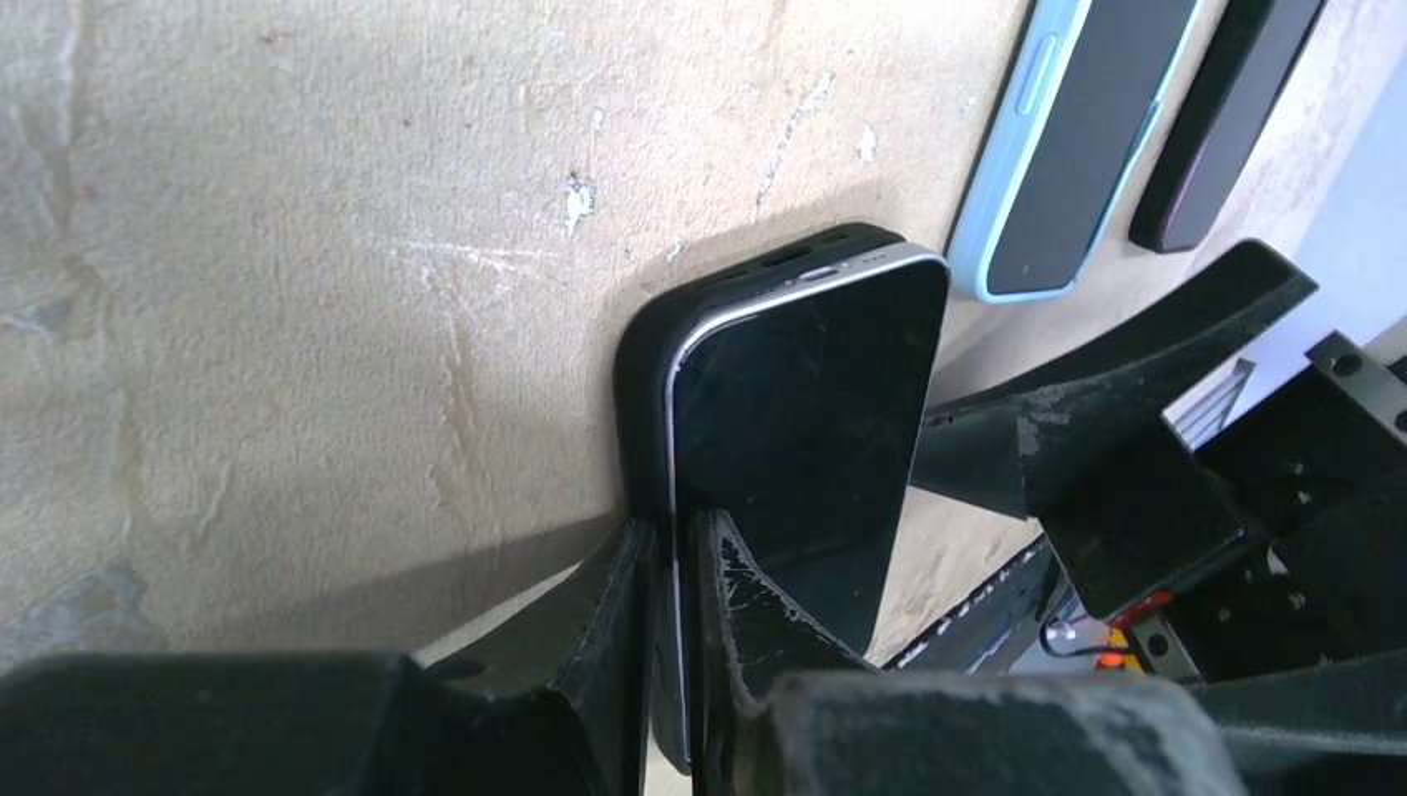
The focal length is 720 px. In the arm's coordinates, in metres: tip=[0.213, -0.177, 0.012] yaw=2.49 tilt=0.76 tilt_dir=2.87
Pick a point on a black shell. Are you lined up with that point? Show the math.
Black shell: at (639, 375)
Spot straight below the gripper: (650, 504)
Gap right in the image ≈ -0.006 m
Gap up in the image ≈ 0.037 m
Image right, in the arm's axes = (cos(yaw), sin(yaw)) = (cos(2.49), sin(2.49)) = (-0.795, 0.606)
Image up, in the arm's axes = (-sin(yaw), cos(yaw)) = (-0.606, -0.795)
Move = gap right · image right + gap up · image up = -0.006 · (-0.795, 0.606) + 0.037 · (-0.606, -0.795) = (-0.018, -0.033) m
New position = tip + move = (0.213, -0.177) + (-0.018, -0.033) = (0.195, -0.210) m
Distance to move = √((-0.018)² + (-0.033)²) = 0.038 m
Lined up (within 0.02 m)? 0.038 ≥ 0.02, so no
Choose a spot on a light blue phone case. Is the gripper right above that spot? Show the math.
Light blue phone case: at (1062, 150)
Spot straight below the gripper: (650, 504)
Gap right in the image ≈ 0.125 m
Gap up in the image ≈ 0.059 m
Image right, in the arm's axes = (cos(yaw), sin(yaw)) = (cos(2.49), sin(2.49)) = (-0.795, 0.606)
Image up, in the arm's axes = (-sin(yaw), cos(yaw)) = (-0.606, -0.795)
Move = gap right · image right + gap up · image up = 0.125 · (-0.795, 0.606) + 0.059 · (-0.606, -0.795) = (-0.135, 0.029) m
New position = tip + move = (0.213, -0.177) + (-0.135, 0.029) = (0.078, -0.148) m
Distance to move = √((-0.135)² + 0.029²) = 0.138 m
Lined up (within 0.02 m)? 0.138 ≥ 0.02, so no
